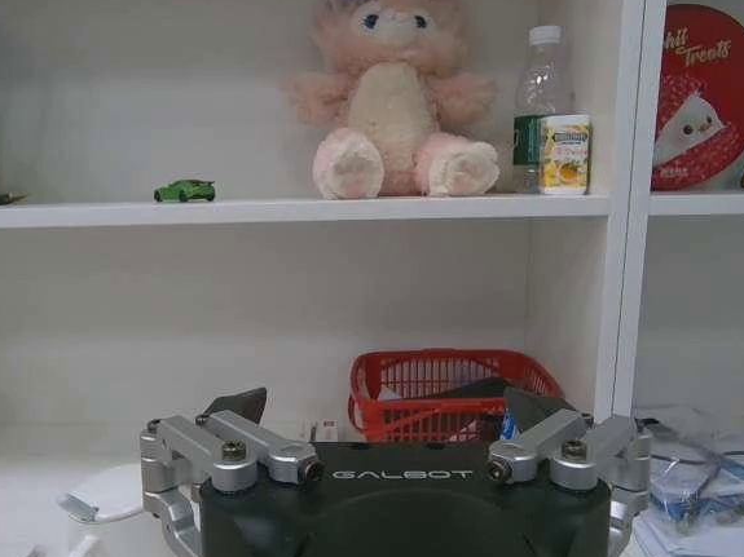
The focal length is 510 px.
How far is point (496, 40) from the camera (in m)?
0.666
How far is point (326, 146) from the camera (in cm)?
52.9
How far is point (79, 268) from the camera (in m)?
0.743
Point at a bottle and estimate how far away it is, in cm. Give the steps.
Location: (544, 92)
Opposite edges: (515, 108), (569, 111)
Size in the image = sqrt((569 - 515)^2 + (111 - 108)^2) = 54 px
True size: about 5.7 cm
Distance = focal length * true size / size in the image = 510 * 5.7 / 54 = 53.8 cm
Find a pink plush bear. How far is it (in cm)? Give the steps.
Location: (393, 47)
Opposite edges: (289, 89), (492, 84)
Size in the image = sqrt((492 - 289)^2 + (89 - 84)^2) = 203 px
True size: about 23.3 cm
Distance = focal length * true size / size in the image = 510 * 23.3 / 203 = 58.5 cm
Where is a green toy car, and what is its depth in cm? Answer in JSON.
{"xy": [181, 190], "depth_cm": 54.7}
